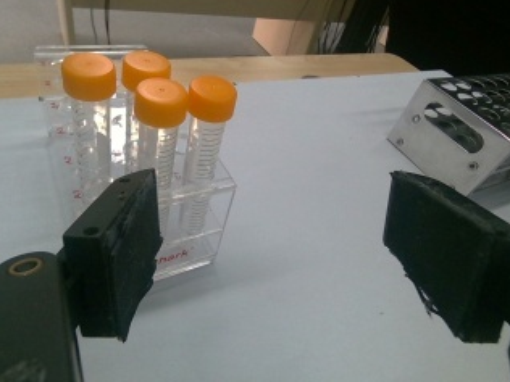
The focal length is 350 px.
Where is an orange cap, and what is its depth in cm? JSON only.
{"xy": [87, 70], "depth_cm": 13.7}
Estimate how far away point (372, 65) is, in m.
0.589
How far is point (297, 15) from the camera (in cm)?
165.9
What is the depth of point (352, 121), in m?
0.397
